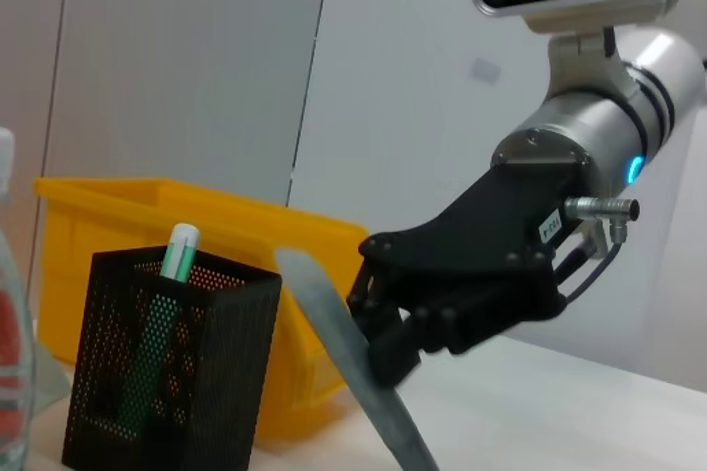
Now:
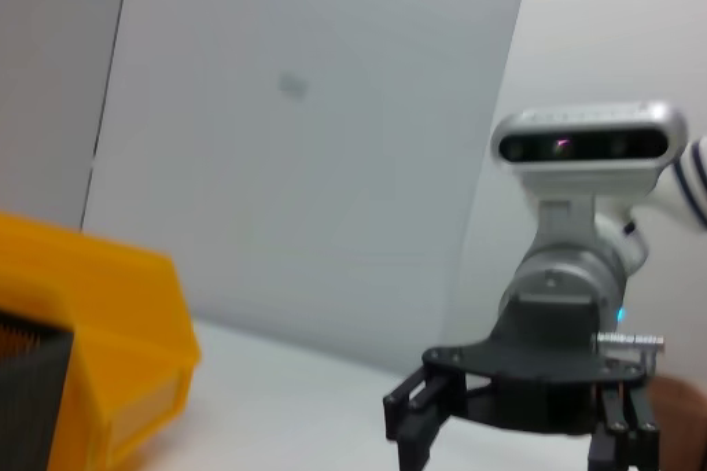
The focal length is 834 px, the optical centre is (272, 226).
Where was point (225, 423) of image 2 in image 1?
[418, 391]
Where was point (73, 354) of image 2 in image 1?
[281, 298]
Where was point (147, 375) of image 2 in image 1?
hidden
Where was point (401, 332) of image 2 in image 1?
[600, 324]
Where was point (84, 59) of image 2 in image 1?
[286, 65]
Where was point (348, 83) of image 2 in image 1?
[541, 74]
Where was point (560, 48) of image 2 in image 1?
out of view
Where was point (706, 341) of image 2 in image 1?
out of view
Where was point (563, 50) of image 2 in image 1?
out of view
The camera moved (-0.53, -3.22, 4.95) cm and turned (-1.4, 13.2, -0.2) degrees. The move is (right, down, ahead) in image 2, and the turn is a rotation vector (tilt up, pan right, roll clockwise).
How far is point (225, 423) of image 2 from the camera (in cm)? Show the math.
Match in image 1: (418, 391)
Lens distortion: small
Without the rotation = (418, 391) rotated by (1.4, -13.2, 0.2) degrees = (224, 368)
Shift in y = 368 - 423 = -55 px
Pixels from centre = 368 - 226 = 142 px
Depth = (focal length * move down - pixels from centre * move ahead) / shift = (834 * (-3.22) - 142 * 4.95) / (-55) = (-2685.48 - 702.9) / (-55) = -3388.38 / (-55) = 61.6 cm
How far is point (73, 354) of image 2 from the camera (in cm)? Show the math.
Match in image 1: (281, 298)
Lens distortion: small
Without the rotation = (281, 298) rotated by (1.4, -13.2, 0.2) degrees = (86, 279)
Shift in y = 279 - 354 = -75 px
Pixels from centre = 279 - 226 = 53 px
Depth = (focal length * move down - pixels from centre * move ahead) / shift = (834 * (-3.22) - 53 * 4.95) / (-75) = (-2685.48 - 262.35) / (-75) = -2947.83 / (-75) = 39.3 cm
